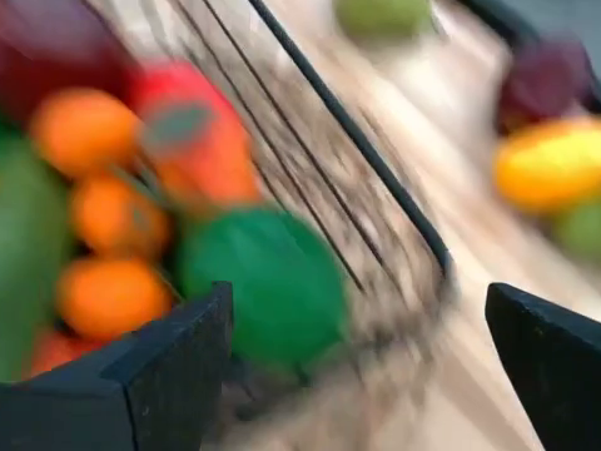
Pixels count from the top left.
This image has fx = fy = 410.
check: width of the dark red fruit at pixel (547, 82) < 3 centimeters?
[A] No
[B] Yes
A
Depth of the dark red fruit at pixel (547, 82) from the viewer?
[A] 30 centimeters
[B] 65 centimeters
A
